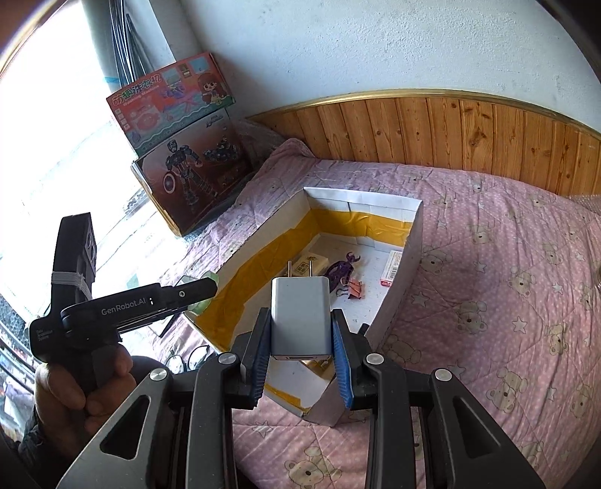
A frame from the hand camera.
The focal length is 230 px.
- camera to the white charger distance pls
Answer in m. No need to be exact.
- Maybe 0.11 meters.
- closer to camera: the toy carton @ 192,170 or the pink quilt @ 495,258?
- The pink quilt is closer to the camera.
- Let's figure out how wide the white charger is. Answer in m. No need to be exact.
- 0.03 meters wide.
